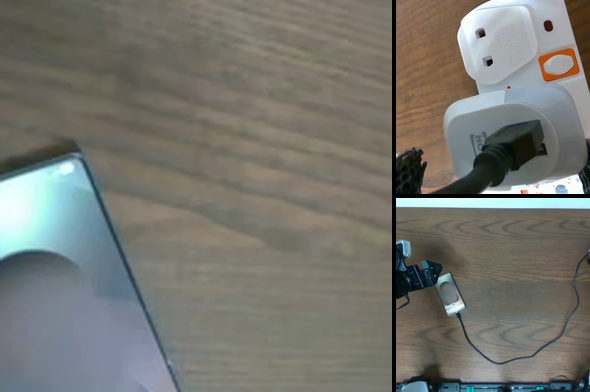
distance from the phone @ x=53, y=356 to the spot at pixel x=132, y=33 is roughly 13.9 cm
The spot at pixel x=316, y=18 has a depth from the camera of 39.3 cm.
From the lens, the spot at pixel x=260, y=100 is about 37.2 cm away.
In the real scene, the spot at pixel x=326, y=378 and the spot at pixel x=383, y=48 are separated by 17.0 cm, point to point.
